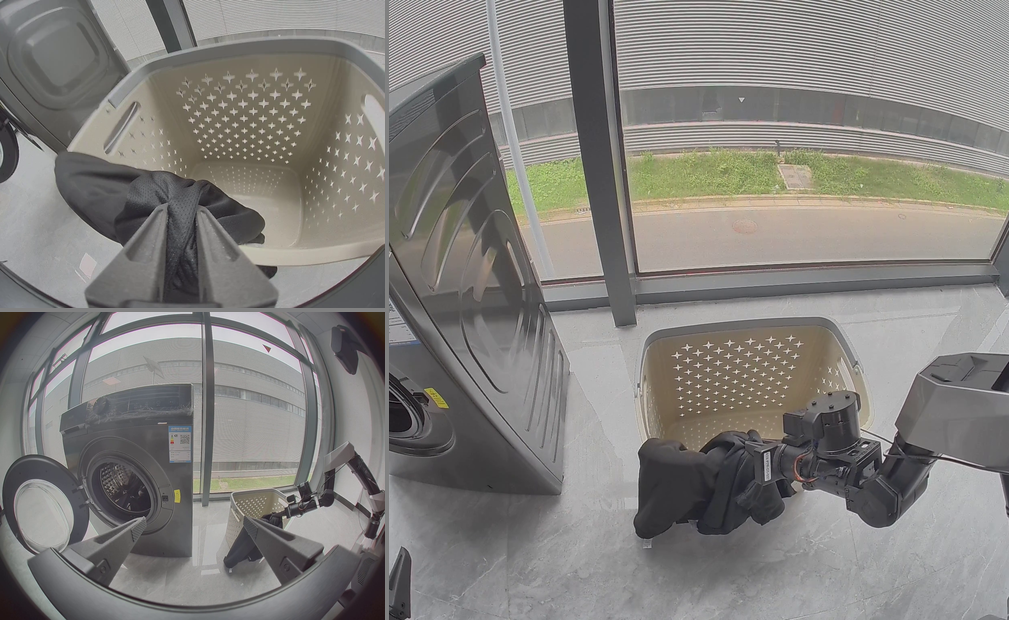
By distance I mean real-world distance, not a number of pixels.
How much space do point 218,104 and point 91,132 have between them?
235mm

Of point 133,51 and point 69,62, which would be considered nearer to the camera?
point 69,62

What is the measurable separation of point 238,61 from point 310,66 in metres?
0.117

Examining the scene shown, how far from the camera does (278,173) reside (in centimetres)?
39.3

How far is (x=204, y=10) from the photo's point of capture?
43.4 cm

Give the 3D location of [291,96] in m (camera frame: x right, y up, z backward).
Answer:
(0.178, 0.094, -0.227)

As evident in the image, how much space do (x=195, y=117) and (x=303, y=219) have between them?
37.4 cm

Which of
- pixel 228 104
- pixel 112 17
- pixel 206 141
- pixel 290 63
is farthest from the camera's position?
pixel 112 17

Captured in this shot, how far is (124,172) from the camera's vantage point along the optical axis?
0.139 metres

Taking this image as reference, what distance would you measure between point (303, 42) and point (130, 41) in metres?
0.792

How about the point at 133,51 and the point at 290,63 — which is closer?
the point at 290,63

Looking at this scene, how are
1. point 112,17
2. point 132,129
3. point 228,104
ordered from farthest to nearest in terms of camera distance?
point 112,17, point 228,104, point 132,129

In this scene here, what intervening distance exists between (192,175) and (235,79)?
0.317m

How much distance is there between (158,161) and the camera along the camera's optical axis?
330mm

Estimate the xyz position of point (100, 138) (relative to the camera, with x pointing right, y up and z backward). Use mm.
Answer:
(-134, 19, -194)

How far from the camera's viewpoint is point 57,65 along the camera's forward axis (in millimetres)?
244

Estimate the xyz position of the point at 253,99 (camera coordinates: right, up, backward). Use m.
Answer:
(0.116, 0.098, -0.259)

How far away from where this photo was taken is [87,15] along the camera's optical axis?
261 millimetres

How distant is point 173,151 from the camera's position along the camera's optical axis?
1.235ft

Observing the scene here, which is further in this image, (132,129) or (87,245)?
(87,245)

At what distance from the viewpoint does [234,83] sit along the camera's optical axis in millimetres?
243

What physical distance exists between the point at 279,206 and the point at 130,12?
0.941 metres

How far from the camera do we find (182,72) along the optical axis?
247 mm
